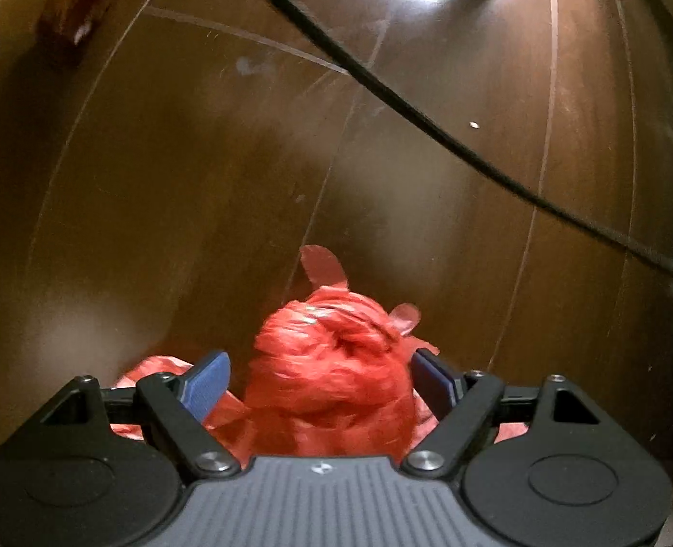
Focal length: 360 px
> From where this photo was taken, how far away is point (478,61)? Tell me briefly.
Point (478,61) has a depth from the camera of 0.217 m.
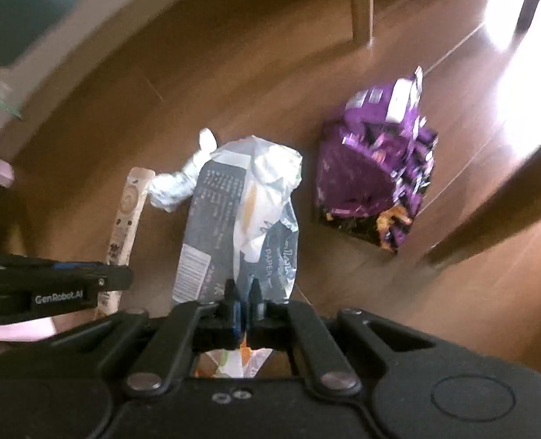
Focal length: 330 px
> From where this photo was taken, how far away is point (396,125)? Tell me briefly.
Point (396,125) has a depth from the camera of 0.351 m.
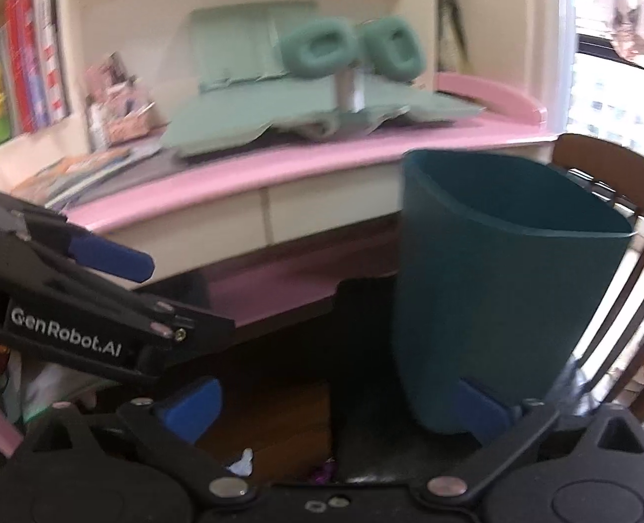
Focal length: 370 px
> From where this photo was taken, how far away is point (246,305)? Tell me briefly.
Point (246,305) has a depth from the camera of 0.964 m.
